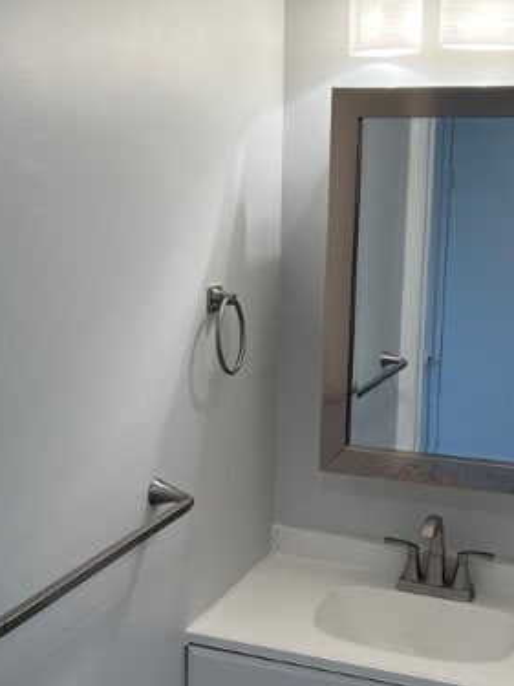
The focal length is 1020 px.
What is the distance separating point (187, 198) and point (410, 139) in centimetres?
55

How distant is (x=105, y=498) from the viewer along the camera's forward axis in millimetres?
1569

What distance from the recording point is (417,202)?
2111 mm

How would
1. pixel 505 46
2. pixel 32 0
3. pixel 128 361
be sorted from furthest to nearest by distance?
pixel 505 46 → pixel 128 361 → pixel 32 0

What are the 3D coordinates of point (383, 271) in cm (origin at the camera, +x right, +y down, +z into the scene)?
(27, -15, 216)

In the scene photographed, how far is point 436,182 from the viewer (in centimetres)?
209

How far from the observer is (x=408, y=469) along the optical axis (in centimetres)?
216

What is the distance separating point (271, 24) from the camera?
2120mm

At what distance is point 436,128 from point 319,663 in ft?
3.50

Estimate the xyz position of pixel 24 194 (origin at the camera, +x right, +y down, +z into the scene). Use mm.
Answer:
(-298, -190, 1331)

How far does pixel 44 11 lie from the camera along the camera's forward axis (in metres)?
1.34

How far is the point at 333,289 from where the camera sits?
2.18m

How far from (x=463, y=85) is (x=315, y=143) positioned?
333mm

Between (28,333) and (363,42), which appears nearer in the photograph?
(28,333)

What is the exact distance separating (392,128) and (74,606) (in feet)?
3.78

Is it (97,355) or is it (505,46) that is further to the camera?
(505,46)

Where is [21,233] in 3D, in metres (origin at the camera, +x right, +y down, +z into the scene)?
(-0.30, -0.14, 1.33)

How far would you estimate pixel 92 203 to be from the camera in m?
1.49

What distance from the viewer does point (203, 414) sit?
193cm

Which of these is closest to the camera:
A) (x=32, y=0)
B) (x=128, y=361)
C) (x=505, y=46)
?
(x=32, y=0)

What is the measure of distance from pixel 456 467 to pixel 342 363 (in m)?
0.33

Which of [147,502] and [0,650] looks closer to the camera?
[0,650]

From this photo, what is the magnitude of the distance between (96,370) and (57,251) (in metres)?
0.20
